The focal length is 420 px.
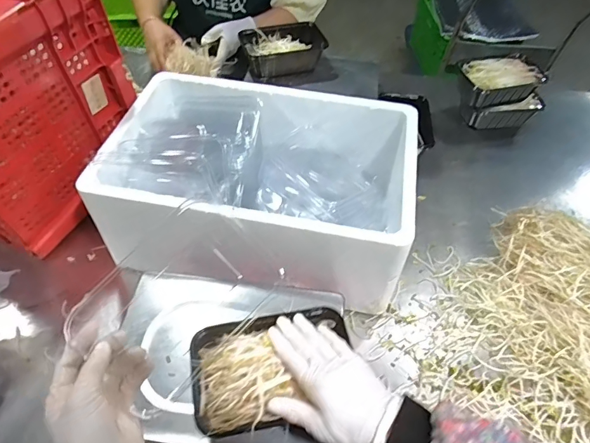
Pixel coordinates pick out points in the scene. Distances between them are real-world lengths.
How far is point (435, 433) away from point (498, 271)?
456mm

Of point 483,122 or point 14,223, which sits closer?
point 14,223

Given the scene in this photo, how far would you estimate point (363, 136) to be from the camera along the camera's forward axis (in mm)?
789

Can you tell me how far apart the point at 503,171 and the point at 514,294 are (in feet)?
1.313

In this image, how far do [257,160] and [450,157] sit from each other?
0.499 metres

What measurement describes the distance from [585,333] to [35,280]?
3.012 feet

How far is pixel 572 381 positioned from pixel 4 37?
36.32 inches

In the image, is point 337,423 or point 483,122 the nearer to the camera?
point 337,423

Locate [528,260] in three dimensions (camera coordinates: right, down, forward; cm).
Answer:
(40.3, 6.7, 72.9)

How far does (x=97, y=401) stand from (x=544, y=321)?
65.5 cm

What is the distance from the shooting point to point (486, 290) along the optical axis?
72.8 centimetres

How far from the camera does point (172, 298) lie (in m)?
0.597

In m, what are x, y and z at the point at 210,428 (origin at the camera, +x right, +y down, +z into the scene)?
(-0.087, 0.212, 0.433)

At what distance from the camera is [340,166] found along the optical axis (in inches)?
32.64

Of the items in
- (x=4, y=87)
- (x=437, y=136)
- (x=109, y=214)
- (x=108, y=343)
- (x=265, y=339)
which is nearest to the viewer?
(x=108, y=343)

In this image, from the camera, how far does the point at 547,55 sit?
74.42 inches

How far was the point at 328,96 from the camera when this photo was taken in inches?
30.00

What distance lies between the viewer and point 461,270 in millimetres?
762

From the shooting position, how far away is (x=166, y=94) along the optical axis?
2.583 ft

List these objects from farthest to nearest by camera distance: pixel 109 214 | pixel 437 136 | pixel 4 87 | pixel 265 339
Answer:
pixel 437 136 > pixel 109 214 > pixel 4 87 > pixel 265 339

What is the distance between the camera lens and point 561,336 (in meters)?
0.662

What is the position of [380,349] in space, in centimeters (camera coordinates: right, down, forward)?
(13.4, 20.1, 66.5)

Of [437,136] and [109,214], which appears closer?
[109,214]
